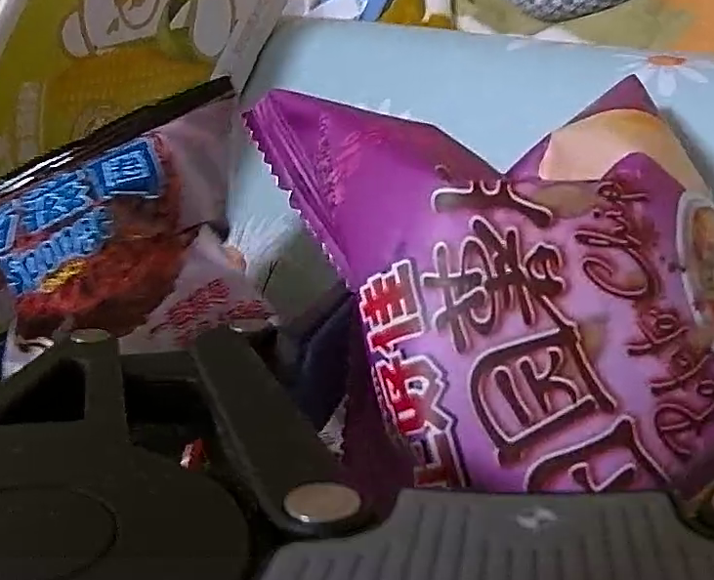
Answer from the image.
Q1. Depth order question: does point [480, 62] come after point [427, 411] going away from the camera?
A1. Yep

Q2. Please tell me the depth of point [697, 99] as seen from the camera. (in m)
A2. 0.182 m

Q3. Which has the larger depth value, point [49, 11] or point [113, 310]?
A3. Point [49, 11]

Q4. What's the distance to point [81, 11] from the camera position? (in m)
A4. 0.245 m

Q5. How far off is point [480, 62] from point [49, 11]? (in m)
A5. 0.159 m

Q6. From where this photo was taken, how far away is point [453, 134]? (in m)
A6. 0.234 m

